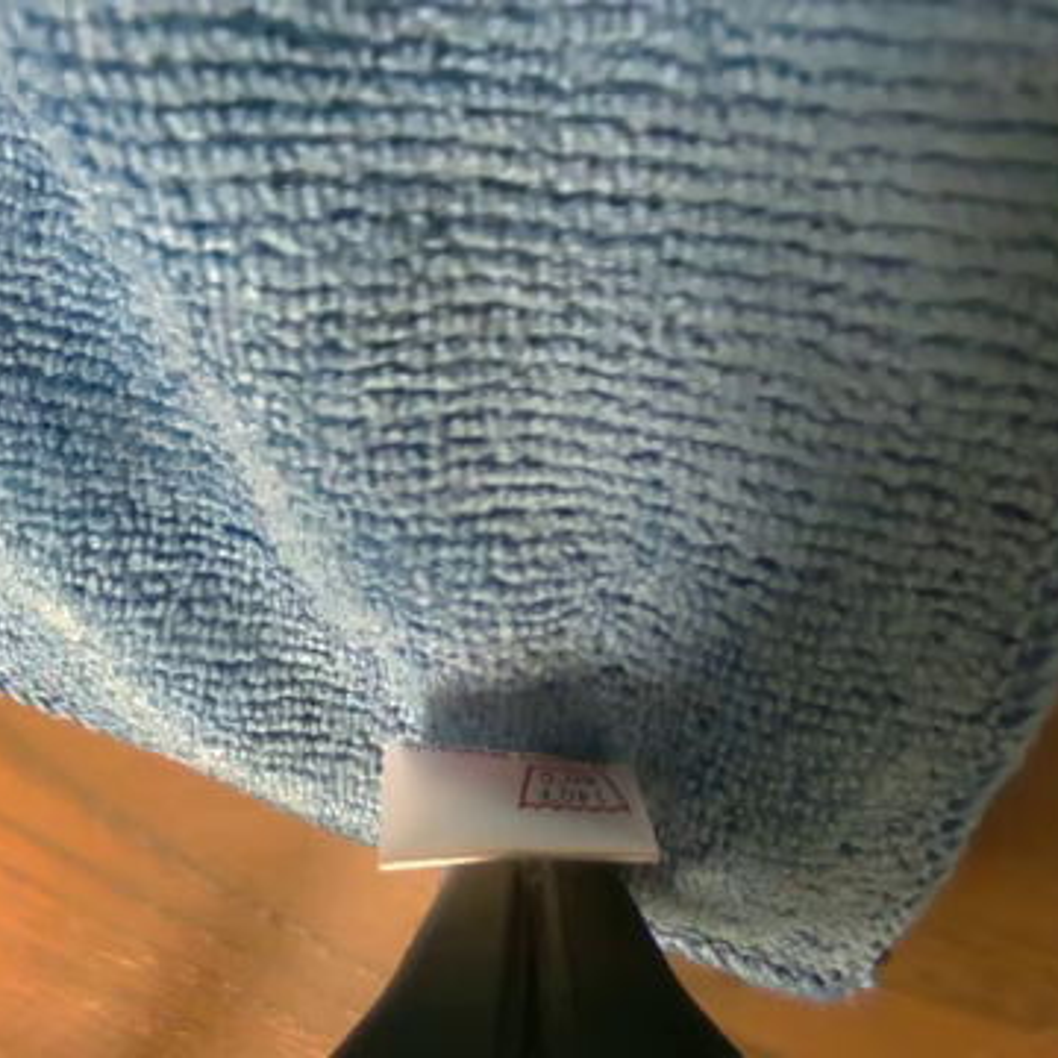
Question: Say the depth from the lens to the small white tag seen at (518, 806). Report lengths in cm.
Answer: 8.4 cm from the camera.

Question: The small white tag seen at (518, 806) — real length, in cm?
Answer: My estimate is 2.4 cm.

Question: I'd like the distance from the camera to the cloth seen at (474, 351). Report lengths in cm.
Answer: 6.8 cm, roughly.

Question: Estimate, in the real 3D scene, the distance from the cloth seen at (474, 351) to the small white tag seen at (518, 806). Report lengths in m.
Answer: approx 0.041 m

